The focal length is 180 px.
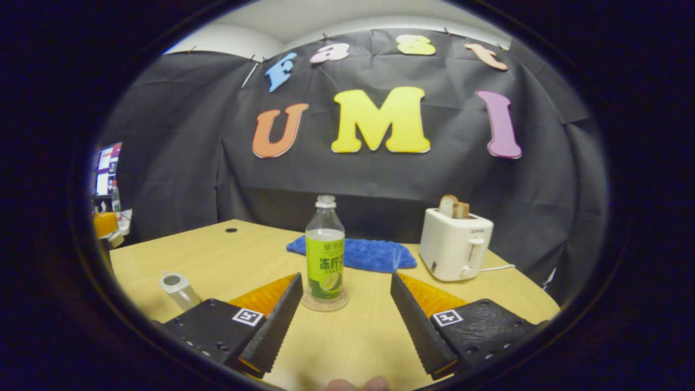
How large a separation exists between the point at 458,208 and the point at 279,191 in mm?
666

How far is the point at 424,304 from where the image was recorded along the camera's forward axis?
0.084 m

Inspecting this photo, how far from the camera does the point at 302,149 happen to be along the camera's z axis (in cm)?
67.9

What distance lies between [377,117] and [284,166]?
445mm

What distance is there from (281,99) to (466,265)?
1111 millimetres

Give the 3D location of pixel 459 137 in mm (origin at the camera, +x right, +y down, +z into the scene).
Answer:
(368, -237, 465)

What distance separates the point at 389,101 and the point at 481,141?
38.3cm

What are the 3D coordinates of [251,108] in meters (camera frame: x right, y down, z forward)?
(-0.613, -0.648, 0.824)

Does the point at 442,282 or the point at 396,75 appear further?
the point at 396,75

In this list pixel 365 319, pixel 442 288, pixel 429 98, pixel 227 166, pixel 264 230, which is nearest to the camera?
pixel 365 319

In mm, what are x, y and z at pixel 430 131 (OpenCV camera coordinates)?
(280, -268, 509)

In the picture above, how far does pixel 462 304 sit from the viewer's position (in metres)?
0.073

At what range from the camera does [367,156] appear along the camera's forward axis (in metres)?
0.591

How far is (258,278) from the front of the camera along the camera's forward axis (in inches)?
12.46

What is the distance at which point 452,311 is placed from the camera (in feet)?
0.206

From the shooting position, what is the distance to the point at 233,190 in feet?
2.736

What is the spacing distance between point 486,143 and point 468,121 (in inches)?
4.11

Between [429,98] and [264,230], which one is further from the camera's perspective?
[264,230]

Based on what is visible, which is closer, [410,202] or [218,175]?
[410,202]

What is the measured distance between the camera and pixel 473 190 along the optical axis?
0.465 m

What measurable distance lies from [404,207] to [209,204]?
3.525ft

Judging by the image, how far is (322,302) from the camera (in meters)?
0.259

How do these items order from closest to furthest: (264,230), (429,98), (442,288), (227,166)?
(442,288) → (429,98) → (264,230) → (227,166)
